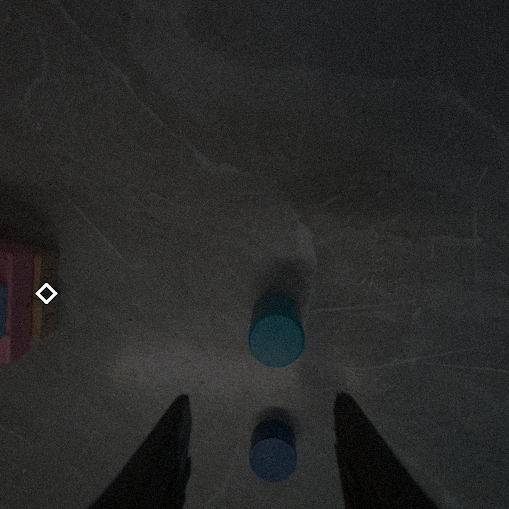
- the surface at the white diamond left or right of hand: Left.
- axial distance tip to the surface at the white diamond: 84 millimetres.
